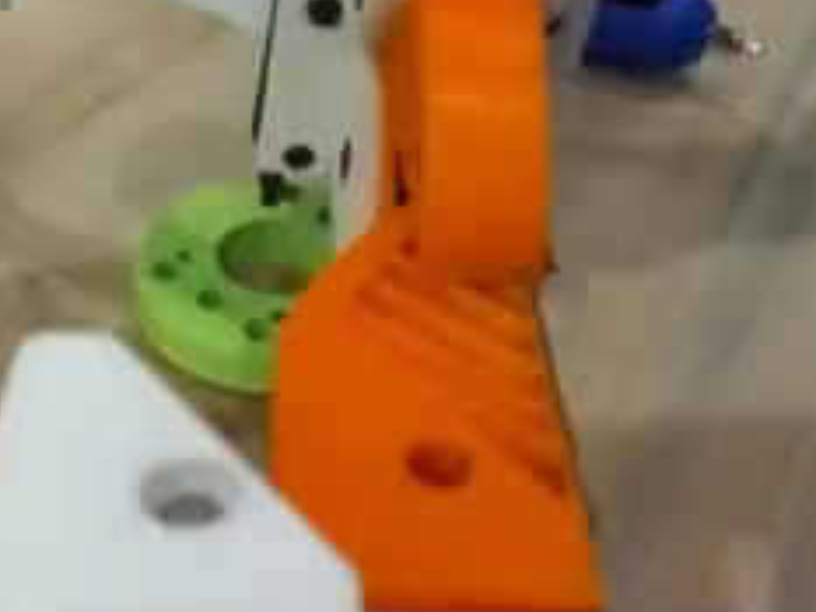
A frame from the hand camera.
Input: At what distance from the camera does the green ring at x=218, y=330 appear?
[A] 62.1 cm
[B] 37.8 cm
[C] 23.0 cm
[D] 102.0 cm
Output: [B] 37.8 cm
